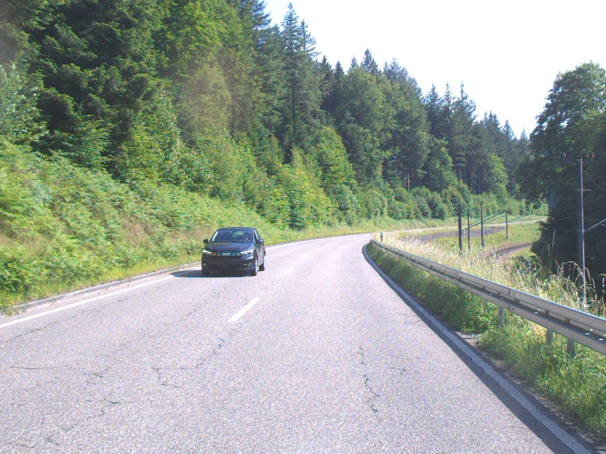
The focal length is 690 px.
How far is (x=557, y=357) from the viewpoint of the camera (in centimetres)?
699

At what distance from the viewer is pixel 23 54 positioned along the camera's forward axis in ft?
77.8

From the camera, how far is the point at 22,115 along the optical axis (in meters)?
21.4

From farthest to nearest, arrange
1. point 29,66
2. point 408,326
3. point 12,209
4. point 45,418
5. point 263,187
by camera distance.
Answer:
point 263,187 → point 29,66 → point 12,209 → point 408,326 → point 45,418

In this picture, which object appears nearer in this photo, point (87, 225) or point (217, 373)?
point (217, 373)

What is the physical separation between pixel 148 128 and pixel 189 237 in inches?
295

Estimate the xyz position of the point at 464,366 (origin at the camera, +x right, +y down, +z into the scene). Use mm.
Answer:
(1875, 1542, 8002)

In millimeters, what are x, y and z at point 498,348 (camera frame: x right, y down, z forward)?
(2509, 1489, 8818)

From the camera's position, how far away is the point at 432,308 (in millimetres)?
13455

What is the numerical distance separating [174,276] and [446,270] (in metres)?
10.6

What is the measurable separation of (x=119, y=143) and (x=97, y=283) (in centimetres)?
1650

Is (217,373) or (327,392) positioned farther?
(217,373)

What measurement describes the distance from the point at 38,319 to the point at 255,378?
20.1 ft

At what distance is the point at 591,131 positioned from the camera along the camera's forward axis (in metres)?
74.0

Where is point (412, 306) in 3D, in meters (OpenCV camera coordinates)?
(2.23, 1.55, 14.11)

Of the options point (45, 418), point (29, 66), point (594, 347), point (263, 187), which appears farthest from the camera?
point (263, 187)

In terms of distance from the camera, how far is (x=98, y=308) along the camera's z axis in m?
13.5

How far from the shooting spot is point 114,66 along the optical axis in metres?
27.9

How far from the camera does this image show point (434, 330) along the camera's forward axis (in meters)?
10.8

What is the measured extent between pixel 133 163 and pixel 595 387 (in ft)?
98.3

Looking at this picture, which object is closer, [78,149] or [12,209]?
[12,209]

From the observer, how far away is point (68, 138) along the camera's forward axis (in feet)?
85.9

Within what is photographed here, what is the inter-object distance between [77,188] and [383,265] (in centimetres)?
1217
